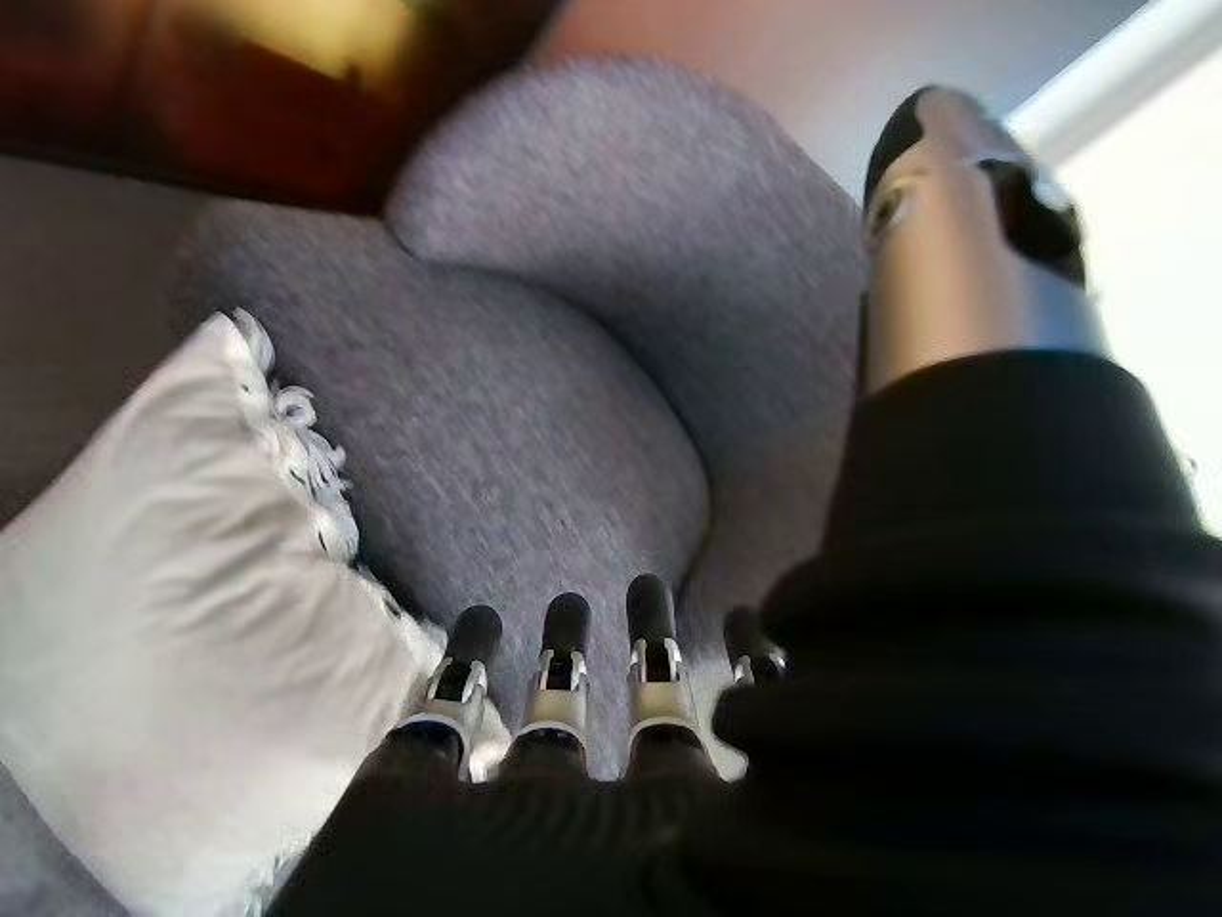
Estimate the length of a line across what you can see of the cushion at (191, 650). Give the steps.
Real size ≈ 33.9 cm
Edges: (38, 810), (341, 495)
Apparent size = √((341 − 38)² + (810 − 495)²) = 437 px
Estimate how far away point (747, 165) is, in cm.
86.6
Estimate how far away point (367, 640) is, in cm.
42.5
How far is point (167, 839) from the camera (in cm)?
43.4
